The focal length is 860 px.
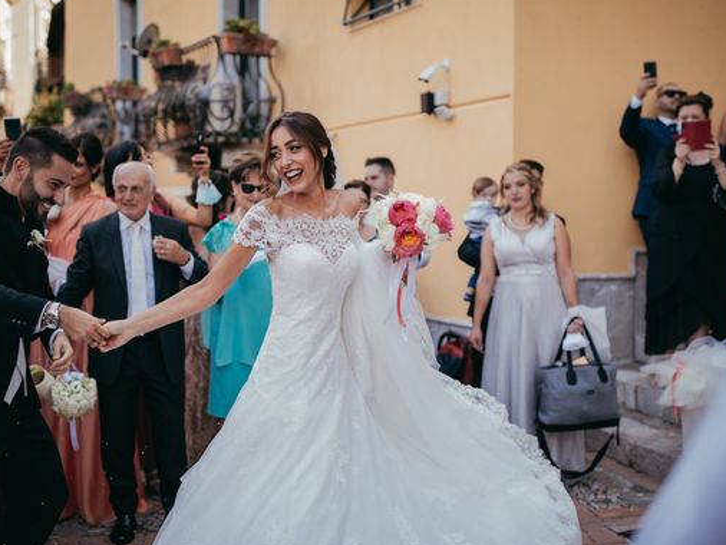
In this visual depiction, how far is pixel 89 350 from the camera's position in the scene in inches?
202

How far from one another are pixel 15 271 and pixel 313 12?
23.6ft

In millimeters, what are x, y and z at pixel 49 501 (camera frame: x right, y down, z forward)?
(-1246, 909, 3380)

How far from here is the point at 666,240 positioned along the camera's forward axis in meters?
6.71

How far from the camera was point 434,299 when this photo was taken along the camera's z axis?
313 inches

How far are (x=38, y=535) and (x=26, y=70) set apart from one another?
167 feet

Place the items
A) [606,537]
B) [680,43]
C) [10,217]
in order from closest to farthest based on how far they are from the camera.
[10,217] → [606,537] → [680,43]

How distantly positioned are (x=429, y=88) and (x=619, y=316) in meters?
2.65

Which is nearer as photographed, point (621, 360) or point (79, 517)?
point (79, 517)

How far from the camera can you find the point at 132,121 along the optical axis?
14428 millimetres

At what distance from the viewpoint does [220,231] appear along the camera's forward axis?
563 cm

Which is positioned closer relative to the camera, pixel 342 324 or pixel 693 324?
pixel 342 324

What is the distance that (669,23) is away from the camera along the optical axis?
7.27 metres

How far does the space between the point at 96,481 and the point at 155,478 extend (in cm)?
83

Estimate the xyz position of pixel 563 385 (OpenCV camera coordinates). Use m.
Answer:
(1.25, 0.70, 5.35)

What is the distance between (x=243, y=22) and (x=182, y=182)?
432 cm

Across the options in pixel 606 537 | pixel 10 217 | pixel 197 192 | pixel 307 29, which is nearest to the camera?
pixel 10 217

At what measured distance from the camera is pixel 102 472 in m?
5.39

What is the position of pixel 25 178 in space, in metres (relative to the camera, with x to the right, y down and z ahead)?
(-1.36, -0.38, 3.45)

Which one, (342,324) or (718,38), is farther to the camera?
(718,38)

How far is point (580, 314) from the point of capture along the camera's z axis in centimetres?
553

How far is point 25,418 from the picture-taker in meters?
3.45

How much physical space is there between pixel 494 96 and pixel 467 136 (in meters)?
0.50
